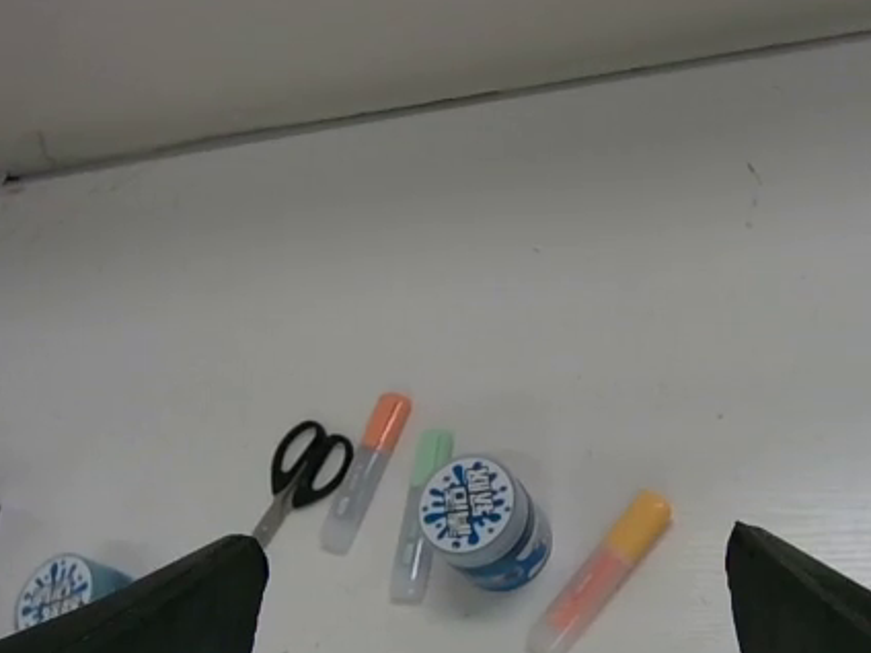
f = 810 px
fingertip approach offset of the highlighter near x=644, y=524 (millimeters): 192
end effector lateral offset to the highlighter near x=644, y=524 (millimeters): 79 to the right
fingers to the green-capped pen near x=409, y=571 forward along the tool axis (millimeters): 192
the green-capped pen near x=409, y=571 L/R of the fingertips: left
